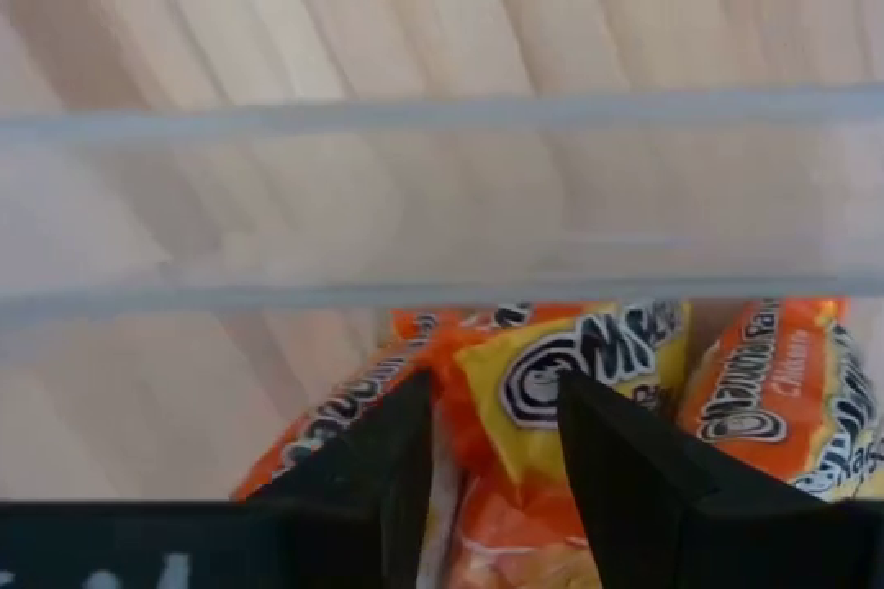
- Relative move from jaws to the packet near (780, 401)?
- It needs 6.9 centimeters to the right, 1.3 centimeters down and 1.4 centimeters forward.
